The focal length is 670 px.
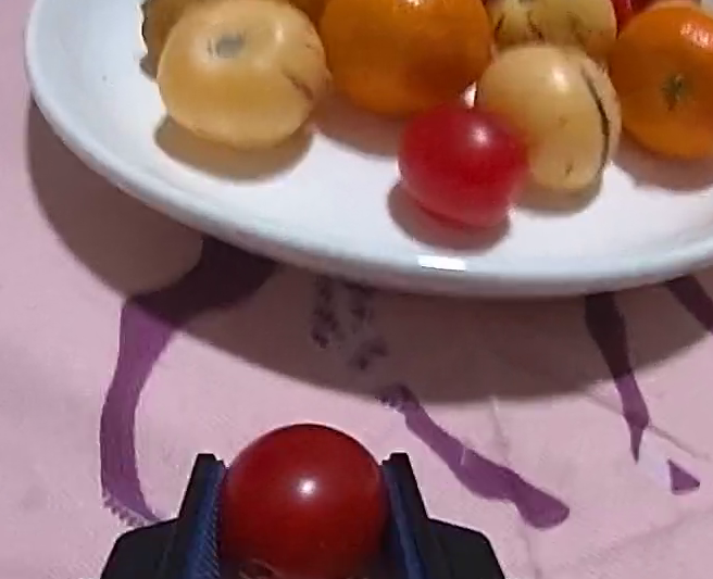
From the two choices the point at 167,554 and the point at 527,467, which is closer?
the point at 167,554

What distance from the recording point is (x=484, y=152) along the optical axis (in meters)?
0.148

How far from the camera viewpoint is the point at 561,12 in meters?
0.175

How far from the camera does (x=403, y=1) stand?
0.160 metres

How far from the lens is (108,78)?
187 mm

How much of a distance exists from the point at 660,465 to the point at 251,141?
12.4cm

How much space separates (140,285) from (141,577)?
3.36 inches

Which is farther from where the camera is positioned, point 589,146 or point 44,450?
point 589,146

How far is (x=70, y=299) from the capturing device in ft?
0.494

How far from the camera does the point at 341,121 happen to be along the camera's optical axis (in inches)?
7.30

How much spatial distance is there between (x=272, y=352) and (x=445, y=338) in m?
0.039

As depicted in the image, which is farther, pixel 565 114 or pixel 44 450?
pixel 565 114

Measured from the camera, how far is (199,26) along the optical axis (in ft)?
0.516

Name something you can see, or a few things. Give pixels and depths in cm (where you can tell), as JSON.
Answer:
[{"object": "white plate", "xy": [114, 108]}, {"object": "small red tomato", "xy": [304, 510], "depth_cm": 10.0}]

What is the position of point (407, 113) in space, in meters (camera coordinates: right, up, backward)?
(0.014, 0.047, -0.175)

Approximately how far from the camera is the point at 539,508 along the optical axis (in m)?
0.127

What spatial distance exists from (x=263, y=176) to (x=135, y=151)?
1.35 inches

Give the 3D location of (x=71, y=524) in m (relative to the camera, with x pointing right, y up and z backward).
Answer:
(-0.056, -0.046, -0.117)
